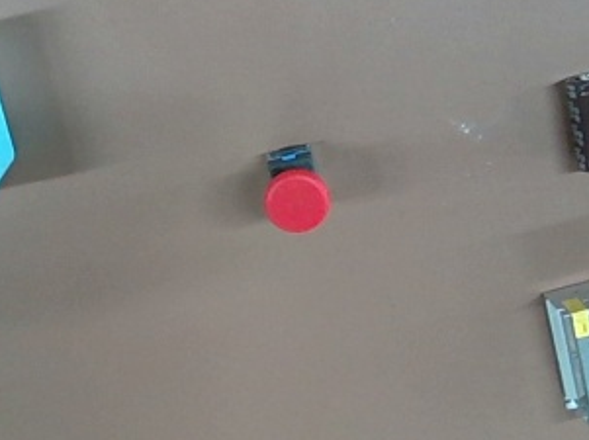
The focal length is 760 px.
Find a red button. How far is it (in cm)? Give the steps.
Position in the image: (298, 194)
Endpoints: (265, 200), (329, 200)
Apparent size = 329 − 265 = 64 px
Real size ≈ 3.8 cm
Depth = focal length × real size / apparent size = 760 × 3.8 / 64 = 45.1 cm
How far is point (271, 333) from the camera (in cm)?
55.2
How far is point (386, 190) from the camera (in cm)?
52.0
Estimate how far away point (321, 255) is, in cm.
53.4
